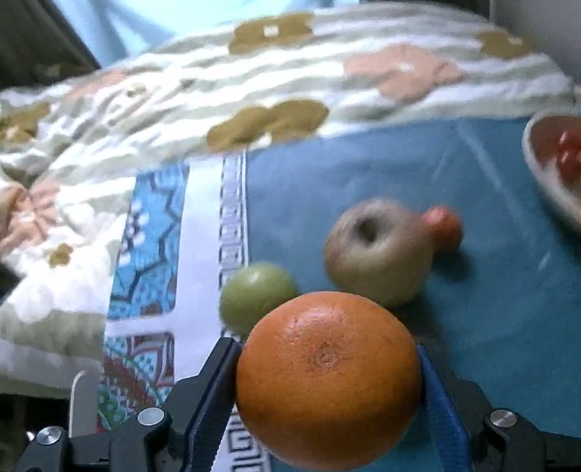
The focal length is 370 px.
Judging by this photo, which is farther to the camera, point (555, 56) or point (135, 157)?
point (555, 56)

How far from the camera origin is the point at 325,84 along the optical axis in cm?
78.4

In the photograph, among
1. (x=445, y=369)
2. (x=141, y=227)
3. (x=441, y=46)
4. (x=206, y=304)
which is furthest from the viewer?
(x=441, y=46)

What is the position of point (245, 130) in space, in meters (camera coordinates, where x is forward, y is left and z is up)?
(0.734, 0.096, 0.217)

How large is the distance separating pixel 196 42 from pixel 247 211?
999 mm

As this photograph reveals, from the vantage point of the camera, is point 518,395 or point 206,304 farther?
point 206,304

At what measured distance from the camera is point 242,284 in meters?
0.228

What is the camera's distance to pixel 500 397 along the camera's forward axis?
0.642 feet

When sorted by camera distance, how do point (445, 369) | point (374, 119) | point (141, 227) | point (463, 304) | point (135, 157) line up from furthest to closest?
point (135, 157) → point (374, 119) → point (141, 227) → point (463, 304) → point (445, 369)

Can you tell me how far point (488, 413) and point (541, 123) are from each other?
36.7cm

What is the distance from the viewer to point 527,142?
28.9 centimetres

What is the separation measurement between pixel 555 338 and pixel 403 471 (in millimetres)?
147

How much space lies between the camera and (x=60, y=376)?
0.495 m

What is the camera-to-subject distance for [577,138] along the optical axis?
11.67 inches

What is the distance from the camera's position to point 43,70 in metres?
1.222

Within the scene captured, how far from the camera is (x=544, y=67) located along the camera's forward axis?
0.719 metres

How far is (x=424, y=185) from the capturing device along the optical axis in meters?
0.320

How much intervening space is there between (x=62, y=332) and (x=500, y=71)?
1101 mm

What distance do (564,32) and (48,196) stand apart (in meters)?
1.574

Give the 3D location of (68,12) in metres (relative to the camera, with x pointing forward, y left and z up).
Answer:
(1.134, 0.966, 0.949)

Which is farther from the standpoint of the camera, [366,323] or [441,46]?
[441,46]

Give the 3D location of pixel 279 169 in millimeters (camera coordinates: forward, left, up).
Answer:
(362, 11, 66)

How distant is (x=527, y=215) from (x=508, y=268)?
0.065 meters
